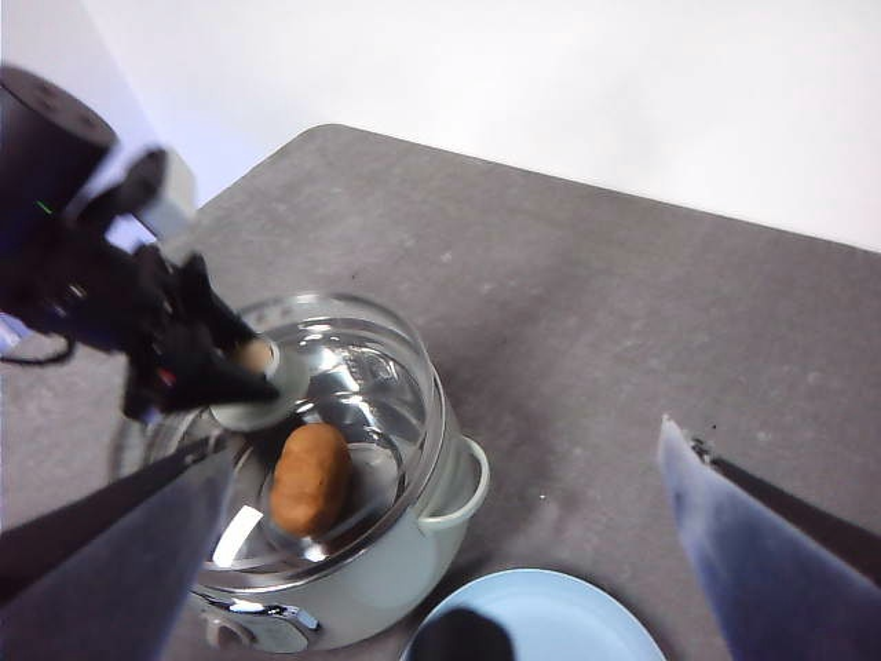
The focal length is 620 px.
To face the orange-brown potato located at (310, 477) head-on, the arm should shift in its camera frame down.
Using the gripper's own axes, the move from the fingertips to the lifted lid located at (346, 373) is 9.1 centimeters left, 16.1 centimeters down and 37.8 centimeters forward.
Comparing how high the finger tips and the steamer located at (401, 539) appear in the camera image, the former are higher.
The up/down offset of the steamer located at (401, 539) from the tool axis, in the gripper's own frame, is 21.1 centimeters down.
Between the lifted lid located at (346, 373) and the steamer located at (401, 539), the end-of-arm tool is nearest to the steamer.
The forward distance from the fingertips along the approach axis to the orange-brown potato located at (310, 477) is 28.8 centimeters.
